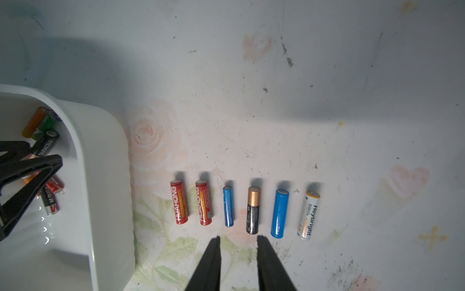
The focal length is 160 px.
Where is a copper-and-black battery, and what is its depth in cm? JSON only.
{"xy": [254, 190], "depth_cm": 17.4}
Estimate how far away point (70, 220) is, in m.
0.223
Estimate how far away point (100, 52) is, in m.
0.181
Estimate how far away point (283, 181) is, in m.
0.180
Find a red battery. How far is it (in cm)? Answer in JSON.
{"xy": [201, 184], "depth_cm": 18.0}
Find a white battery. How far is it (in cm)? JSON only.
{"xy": [312, 197], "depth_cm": 16.6}
